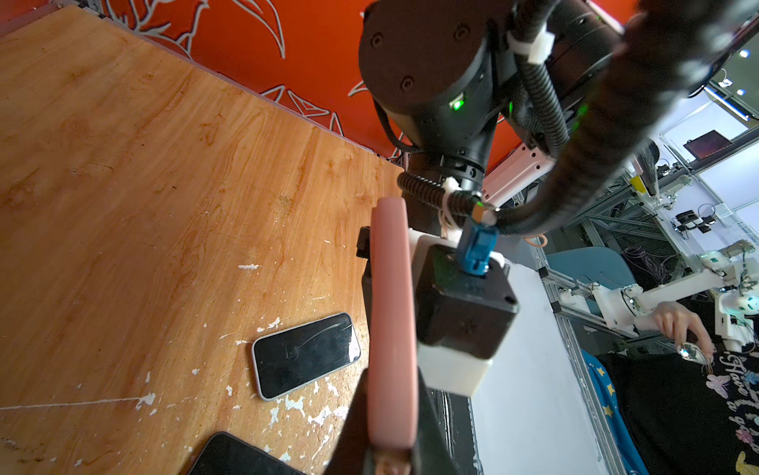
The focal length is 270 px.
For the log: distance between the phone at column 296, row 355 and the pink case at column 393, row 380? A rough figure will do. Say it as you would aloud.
fourteen inches
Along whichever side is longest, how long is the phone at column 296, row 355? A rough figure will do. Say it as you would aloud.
six inches
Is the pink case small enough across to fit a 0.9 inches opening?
yes
